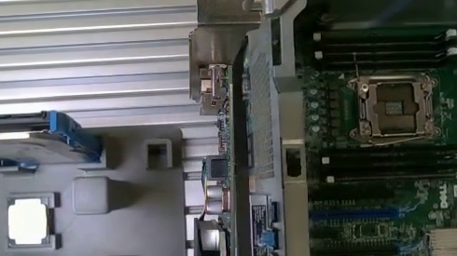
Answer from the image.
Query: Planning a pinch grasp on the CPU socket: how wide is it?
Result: 8.2 centimeters
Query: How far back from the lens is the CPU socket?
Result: 40.4 centimeters
